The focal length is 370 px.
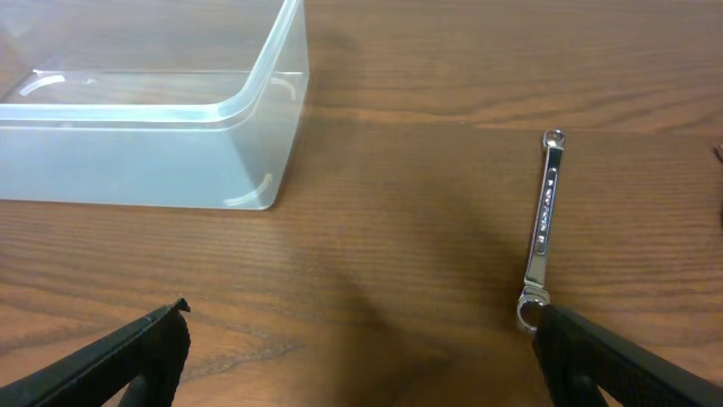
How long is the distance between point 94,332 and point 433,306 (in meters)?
0.197

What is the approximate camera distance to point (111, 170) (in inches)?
8.41

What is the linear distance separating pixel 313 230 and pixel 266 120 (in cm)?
7.8

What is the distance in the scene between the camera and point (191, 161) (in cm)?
20.3

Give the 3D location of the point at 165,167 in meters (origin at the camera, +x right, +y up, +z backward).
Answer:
(-0.111, 0.020, -0.210)

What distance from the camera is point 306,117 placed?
31.5 centimetres

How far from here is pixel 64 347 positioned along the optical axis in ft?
0.676

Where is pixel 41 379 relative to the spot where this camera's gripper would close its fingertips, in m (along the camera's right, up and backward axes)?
(-0.052, 0.005, 0.035)

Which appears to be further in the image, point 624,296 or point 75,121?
point 624,296

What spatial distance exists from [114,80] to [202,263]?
9.68 inches

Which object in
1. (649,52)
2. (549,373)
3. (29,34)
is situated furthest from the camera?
(29,34)

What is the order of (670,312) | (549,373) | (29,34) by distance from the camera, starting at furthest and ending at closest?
(29,34)
(670,312)
(549,373)

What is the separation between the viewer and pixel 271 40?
0.684 feet

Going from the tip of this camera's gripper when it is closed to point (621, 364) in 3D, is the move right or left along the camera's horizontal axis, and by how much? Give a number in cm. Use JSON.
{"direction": "right", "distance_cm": 4.8}

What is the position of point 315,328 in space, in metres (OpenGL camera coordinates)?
(-0.024, -0.071, -0.207)

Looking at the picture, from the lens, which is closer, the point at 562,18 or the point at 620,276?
the point at 620,276

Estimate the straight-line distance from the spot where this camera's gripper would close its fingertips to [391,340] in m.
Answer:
0.115

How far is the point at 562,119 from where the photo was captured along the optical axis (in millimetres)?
298

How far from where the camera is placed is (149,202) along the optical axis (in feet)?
0.825

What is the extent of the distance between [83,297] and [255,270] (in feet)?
0.351

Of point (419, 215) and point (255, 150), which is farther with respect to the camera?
point (419, 215)

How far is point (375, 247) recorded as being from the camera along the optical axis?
9.29 inches

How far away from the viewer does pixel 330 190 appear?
26.5 centimetres

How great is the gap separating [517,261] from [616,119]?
0.168 metres

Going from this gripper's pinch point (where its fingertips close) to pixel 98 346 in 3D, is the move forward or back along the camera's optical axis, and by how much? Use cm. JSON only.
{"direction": "back", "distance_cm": 2.4}

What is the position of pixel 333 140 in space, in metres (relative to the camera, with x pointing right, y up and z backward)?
(-0.020, 0.049, -0.296)

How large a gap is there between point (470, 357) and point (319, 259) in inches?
4.09
